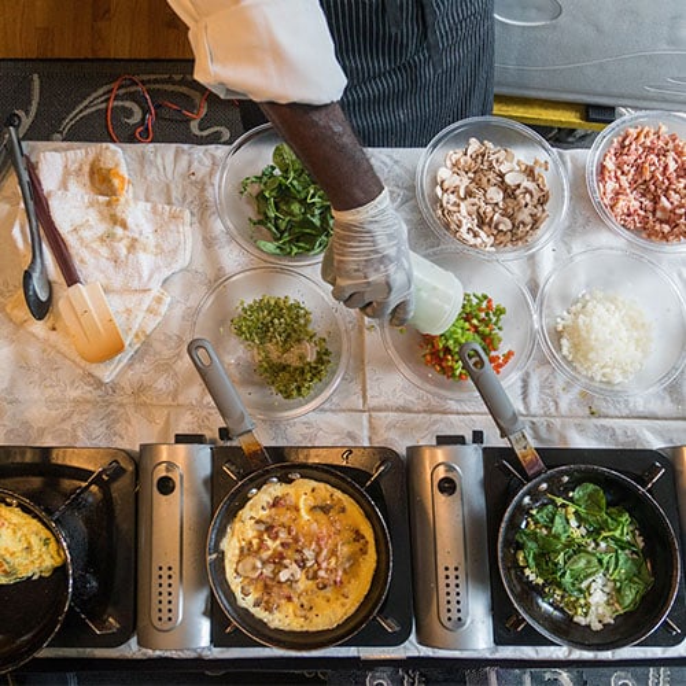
> In this picture, how far from the camera is the white plastic spatula? I need it in feet.
Measured from the camera, the white plastic spatula is 5 feet away.
> i need the depth for the bowl of chopped herb at column 276, row 339
I need it in feet.
The depth of the bowl of chopped herb at column 276, row 339 is 5 feet.
> Where along the depth axis is the point at column 571, row 501, counting from the camera? I need it in feet.
The distance from the camera to the point at column 571, row 501 is 4 feet.
> Depth estimate for the white cloth napkin, please. I need it in feet.
The picture puts the white cloth napkin at a depth of 5 feet.
> distance from the point at column 571, row 501 to the white cloth napkin at column 106, row 249? I need it in feet.
The actual distance between the point at column 571, row 501 and the white cloth napkin at column 106, row 249 is close to 2 feet.
> Can you measure the point at column 158, row 504 to the white plastic spatula at column 78, row 294? I need it in feet.
In the real scene, the point at column 158, row 504 and the white plastic spatula at column 78, row 294 are separated by 1 foot, point to point.
> Distance from the bowl of chopped herb at column 276, row 339 to the point at column 675, row 261? I need it in feet.
A straight line from the point at column 675, row 261 to the bowl of chopped herb at column 276, row 339 would be 2 feet long.
> Looking at this photo, is the point at column 675, row 261 farther from the camera than the point at column 158, row 504? (Y/N)
Y
